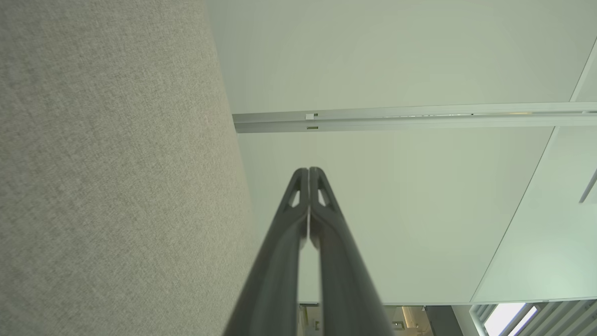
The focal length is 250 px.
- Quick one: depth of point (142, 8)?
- 193 mm
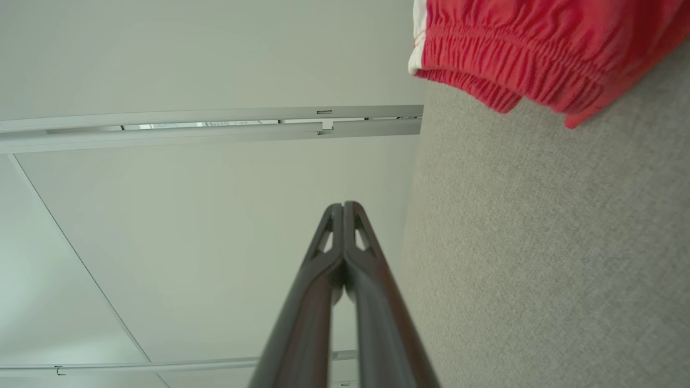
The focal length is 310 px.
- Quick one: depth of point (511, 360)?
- 218 mm
